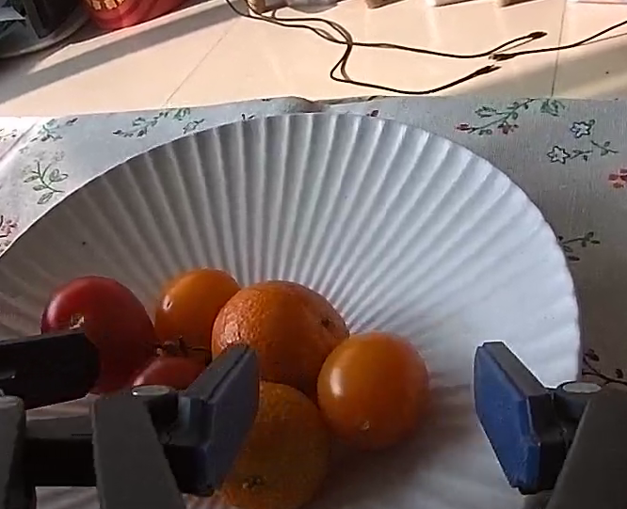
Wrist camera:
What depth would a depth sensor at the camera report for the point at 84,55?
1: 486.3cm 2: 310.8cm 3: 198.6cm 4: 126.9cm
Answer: 4: 126.9cm
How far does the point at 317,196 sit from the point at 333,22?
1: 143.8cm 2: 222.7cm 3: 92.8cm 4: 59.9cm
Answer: 3: 92.8cm
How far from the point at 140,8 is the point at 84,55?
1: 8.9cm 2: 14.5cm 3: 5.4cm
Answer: 2: 14.5cm
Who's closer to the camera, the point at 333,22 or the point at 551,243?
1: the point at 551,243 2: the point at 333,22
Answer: 1: the point at 551,243
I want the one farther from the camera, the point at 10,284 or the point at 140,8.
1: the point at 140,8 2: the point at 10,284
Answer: 1: the point at 140,8
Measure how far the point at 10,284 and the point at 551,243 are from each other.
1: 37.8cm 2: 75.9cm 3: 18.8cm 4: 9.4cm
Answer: 3: 18.8cm
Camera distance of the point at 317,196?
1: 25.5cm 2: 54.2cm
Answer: 1: 25.5cm
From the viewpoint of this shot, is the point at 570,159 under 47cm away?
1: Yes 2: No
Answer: 1: Yes
